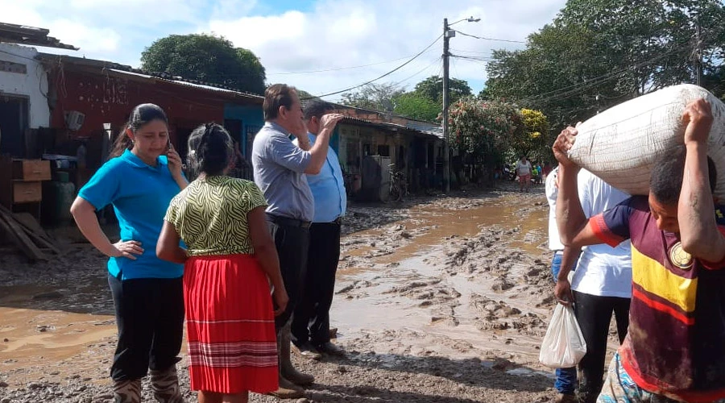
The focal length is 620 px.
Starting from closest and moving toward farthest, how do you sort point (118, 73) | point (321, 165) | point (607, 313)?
point (607, 313), point (321, 165), point (118, 73)

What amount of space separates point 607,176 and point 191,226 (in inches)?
66.4

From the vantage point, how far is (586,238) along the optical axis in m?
2.34

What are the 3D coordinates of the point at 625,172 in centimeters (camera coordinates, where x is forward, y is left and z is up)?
(215, -91, 10)

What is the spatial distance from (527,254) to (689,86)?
25.5 ft

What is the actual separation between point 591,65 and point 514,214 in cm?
2275

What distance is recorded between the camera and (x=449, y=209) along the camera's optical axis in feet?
57.9

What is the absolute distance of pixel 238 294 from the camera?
8.57ft

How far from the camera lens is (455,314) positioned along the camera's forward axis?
5992 mm

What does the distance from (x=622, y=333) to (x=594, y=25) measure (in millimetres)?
38324

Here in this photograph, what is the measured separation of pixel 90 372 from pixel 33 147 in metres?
7.19

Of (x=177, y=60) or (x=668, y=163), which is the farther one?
(x=177, y=60)

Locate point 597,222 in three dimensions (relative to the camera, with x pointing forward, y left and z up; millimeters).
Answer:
(2260, -853, -78)

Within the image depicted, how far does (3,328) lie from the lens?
5586 mm

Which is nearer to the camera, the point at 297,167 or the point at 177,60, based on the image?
the point at 297,167

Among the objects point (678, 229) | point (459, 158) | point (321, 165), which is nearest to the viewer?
point (678, 229)

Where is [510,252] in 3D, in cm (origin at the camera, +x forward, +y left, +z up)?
(973, -231, -80)

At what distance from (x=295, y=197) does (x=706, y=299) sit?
2.33 m

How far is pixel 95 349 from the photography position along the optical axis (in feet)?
16.0

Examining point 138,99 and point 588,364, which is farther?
point 138,99

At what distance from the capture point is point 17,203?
8.98 m

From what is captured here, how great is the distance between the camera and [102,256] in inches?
355

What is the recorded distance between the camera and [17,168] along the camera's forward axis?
29.2 ft
